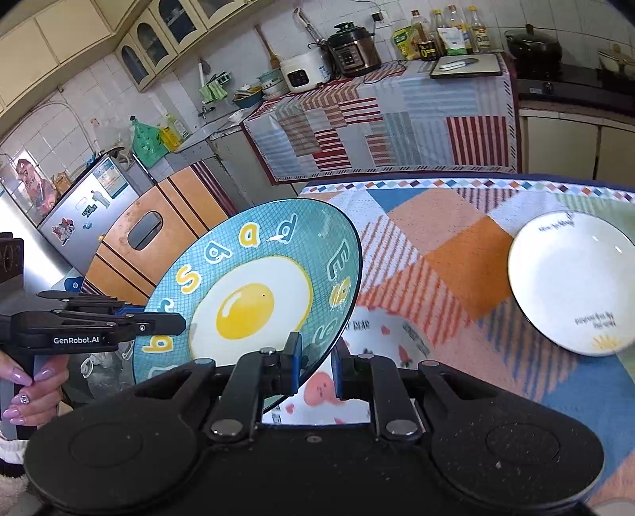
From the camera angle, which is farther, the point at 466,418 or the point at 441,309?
the point at 441,309

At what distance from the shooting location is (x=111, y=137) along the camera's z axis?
1.677 metres

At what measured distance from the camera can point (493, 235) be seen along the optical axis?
1.141 ft

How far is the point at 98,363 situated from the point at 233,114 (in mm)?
1647

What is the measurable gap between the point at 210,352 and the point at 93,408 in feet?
0.479

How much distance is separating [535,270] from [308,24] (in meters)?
1.645

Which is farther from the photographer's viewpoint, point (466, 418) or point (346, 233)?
point (346, 233)

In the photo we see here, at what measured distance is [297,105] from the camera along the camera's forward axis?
1237 mm

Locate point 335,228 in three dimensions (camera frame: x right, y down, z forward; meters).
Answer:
(0.014, -0.029, 0.184)

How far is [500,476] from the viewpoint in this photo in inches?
1.42

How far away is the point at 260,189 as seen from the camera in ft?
6.109

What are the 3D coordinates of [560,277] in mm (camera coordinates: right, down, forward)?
(291, 2, 258)

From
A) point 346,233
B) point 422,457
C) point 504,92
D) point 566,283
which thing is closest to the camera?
point 422,457

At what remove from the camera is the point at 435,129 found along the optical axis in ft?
3.351

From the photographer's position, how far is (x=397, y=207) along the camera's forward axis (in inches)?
18.48

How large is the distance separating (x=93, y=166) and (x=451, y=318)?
52.84 inches

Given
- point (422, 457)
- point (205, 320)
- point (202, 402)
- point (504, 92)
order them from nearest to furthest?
1. point (422, 457)
2. point (202, 402)
3. point (205, 320)
4. point (504, 92)

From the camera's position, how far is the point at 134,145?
1.834 meters

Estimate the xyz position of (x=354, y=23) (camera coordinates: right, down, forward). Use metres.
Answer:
(0.210, -1.270, 1.074)

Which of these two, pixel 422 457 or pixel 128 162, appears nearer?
pixel 422 457

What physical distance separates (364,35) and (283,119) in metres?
0.601

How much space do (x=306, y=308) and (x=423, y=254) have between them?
0.852ft

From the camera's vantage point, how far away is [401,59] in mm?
1144
